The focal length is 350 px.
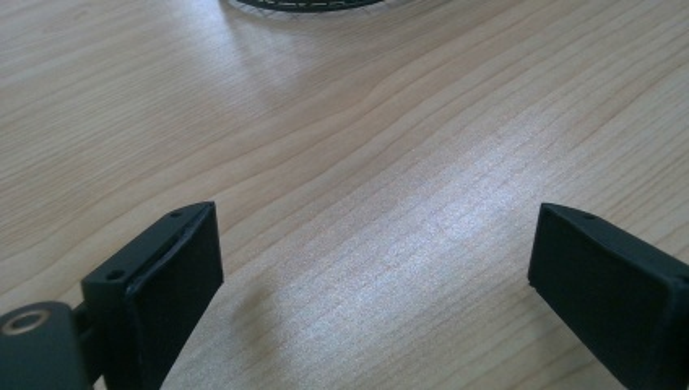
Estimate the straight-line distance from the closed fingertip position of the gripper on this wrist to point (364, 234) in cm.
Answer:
0.8

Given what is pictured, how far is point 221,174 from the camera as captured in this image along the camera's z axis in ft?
0.451

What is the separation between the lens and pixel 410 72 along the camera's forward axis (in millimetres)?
157

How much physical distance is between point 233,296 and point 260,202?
0.114ft

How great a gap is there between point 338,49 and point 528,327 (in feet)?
0.464

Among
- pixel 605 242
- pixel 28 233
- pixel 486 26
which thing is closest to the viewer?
pixel 605 242

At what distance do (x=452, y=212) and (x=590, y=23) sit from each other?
0.123 metres

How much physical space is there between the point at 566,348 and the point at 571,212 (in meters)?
0.044

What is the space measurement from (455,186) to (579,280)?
0.197 ft

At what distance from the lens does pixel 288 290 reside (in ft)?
0.362

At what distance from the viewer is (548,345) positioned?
0.095m

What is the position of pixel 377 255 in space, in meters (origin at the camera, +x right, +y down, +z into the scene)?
(0.011, 0.019, 0.114)

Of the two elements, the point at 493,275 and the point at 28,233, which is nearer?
the point at 493,275

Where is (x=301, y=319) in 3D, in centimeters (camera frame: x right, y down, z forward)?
(-1.3, 3.7, 10.5)

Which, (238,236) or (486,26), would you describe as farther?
(486,26)

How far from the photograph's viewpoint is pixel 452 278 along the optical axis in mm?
107

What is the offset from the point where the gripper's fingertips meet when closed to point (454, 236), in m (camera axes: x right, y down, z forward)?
(0.026, 0.006, 0.001)

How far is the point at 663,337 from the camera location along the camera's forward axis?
0.054 m

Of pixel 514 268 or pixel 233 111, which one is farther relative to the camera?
pixel 233 111

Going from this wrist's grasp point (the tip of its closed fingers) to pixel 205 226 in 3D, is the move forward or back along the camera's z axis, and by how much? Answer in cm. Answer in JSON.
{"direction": "back", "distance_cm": 3.0}

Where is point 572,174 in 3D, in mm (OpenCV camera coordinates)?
(79, -7, 122)

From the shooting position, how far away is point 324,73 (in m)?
0.163

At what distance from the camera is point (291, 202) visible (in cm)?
12.8

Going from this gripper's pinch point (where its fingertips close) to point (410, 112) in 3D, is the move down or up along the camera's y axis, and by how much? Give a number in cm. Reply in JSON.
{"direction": "up", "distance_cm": 4.1}

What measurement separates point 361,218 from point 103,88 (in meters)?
0.150

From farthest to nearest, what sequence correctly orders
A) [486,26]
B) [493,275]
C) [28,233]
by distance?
[486,26]
[28,233]
[493,275]

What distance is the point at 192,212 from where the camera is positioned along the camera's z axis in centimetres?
8.4
